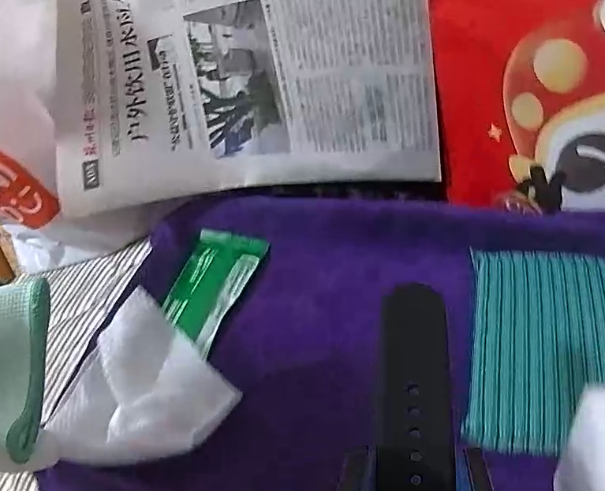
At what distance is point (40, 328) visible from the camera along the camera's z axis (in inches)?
6.46

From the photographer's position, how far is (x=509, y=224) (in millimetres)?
256

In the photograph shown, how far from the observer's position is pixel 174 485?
9.02 inches

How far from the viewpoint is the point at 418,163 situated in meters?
0.28

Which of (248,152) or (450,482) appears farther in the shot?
(248,152)

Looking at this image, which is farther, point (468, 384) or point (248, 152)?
point (248, 152)

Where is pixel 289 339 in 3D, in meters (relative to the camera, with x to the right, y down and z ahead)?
(-0.008, 0.054, 0.278)

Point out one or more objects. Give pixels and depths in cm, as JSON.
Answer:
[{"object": "shared purple towel", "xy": [311, 354], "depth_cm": 26.6}]

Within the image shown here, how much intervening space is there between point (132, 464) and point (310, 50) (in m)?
0.24

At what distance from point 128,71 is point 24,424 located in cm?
25.5

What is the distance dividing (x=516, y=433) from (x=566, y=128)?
157 mm

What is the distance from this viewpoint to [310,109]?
11.40 inches

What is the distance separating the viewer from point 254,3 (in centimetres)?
26.0

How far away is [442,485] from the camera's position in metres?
0.11

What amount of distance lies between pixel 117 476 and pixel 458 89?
10.50 inches

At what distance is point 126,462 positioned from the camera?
22.7 centimetres

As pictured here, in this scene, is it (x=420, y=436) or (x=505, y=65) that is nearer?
(x=420, y=436)

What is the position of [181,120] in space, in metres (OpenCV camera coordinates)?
(-0.087, -0.088, 0.326)
